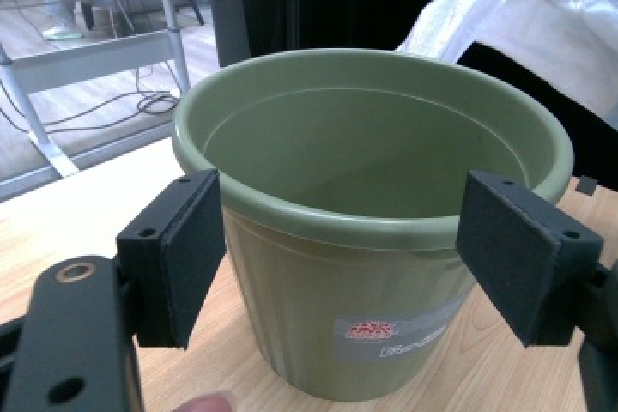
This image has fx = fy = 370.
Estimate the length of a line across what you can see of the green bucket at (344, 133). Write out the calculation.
True size: about 20.4 cm
Edge pixels: (212, 77), (469, 288)
Size in the image = sqrt((469 - 212)^2 + (288 - 77)^2) = 333 px
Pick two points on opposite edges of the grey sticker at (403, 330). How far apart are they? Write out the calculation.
True size: about 7.0 cm
Edge pixels: (333, 342), (445, 324)
Size in the image = sqrt((445 - 333)^2 + (342 - 324)^2) = 113 px
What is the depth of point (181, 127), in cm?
19.3
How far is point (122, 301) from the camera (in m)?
0.068
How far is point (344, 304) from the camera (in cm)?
18.2
